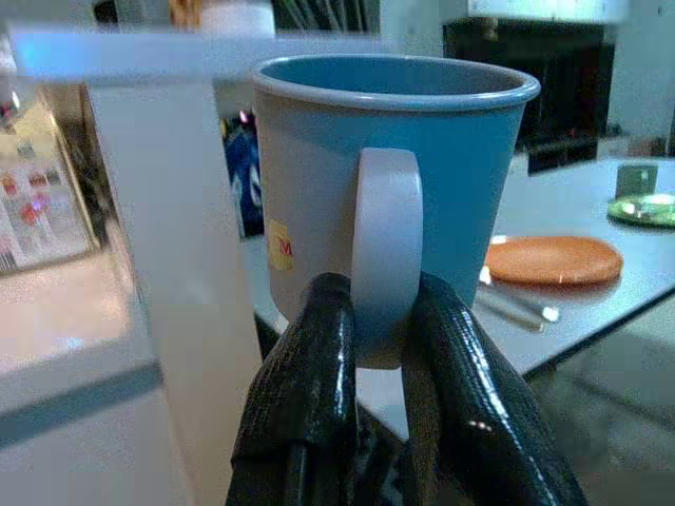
In this picture, how far from the camera is the surface at column 643, row 194, in millimeters? Roughly is fine. Just the number.
=> 940
What's the as-the-crow-flies distance from the surface at column 447, row 261 to the surface at column 439, row 349, in millimeters? Roughly is fine. Just the number.
=> 60
Is the surface at column 132, row 132 nearer to the camera than the surface at column 447, row 261, or the other way round?
=> surface at column 447, row 261
